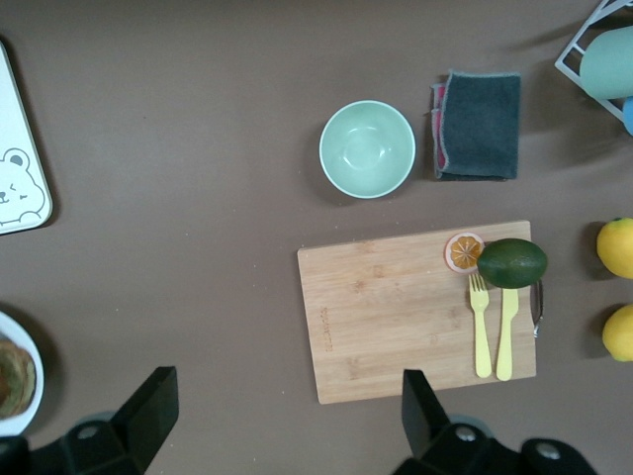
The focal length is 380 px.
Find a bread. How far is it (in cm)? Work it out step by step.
Location: (16, 363)
Edge pixels: (17, 347), (17, 414)
Apparent size = 414 − 347 = 67 px
Actual size ≈ 9.2 cm
Distance from the camera = focal length × actual size / apparent size = 380 × 9.2 / 67 = 52.2 cm
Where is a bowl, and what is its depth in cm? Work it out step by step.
Location: (368, 142)
Edge pixels: (367, 100), (367, 198)
Apparent size = 198 − 100 = 98 px
Actual size ≈ 12.0 cm
Distance from the camera = focal length × actual size / apparent size = 380 × 12.0 / 98 = 46.5 cm
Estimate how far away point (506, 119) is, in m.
0.50
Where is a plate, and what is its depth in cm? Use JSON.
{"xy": [10, 327], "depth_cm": 55.2}
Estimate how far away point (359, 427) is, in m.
0.59
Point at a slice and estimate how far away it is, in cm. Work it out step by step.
Location: (465, 247)
Edge pixels: (456, 271), (469, 232)
Apparent size = √((469 − 456)² + (271 − 232)²) = 41 px
Actual size ≈ 5.8 cm
Distance from the camera = focal length × actual size / apparent size = 380 × 5.8 / 41 = 53.8 cm
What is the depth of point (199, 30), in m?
0.50
